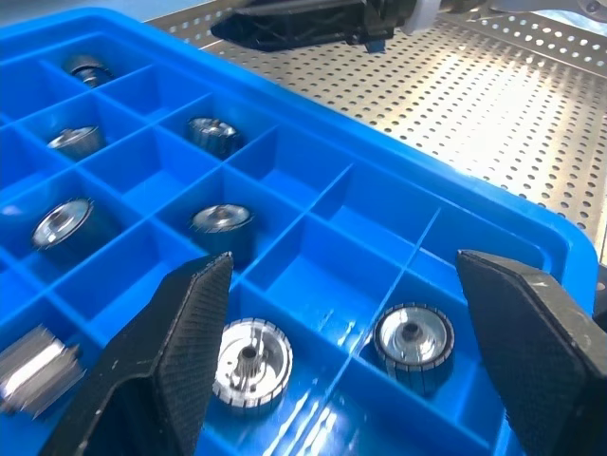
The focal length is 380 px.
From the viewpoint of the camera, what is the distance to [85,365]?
0.489 feet

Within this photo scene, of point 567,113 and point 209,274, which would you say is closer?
point 209,274

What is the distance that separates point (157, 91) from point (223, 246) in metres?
0.16

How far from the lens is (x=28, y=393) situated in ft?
0.42

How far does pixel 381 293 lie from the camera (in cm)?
19.1

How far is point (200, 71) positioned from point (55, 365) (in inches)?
7.47

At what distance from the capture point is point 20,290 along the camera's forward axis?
0.18 metres

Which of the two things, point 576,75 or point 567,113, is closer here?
point 567,113

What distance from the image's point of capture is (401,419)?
0.486 feet

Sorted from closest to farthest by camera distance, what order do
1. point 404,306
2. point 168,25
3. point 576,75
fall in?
point 404,306, point 168,25, point 576,75

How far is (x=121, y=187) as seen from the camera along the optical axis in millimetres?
224

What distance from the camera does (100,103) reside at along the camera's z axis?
23.9 cm

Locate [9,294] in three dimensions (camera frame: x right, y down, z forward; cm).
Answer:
(-14.0, 3.1, 17.5)

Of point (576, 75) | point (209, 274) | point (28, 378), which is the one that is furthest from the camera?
point (576, 75)

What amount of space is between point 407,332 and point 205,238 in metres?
0.10

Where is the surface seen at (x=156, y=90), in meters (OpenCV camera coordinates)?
(-0.108, -0.103, 0.274)

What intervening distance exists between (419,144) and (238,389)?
0.888 ft

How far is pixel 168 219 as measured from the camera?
0.19 metres

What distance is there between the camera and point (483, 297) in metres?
0.09

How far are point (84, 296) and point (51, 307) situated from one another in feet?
0.06

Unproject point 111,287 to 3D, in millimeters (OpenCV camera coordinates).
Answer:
(-91, 27, 177)

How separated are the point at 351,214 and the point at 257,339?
10.9cm

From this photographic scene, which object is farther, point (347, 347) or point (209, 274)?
point (347, 347)
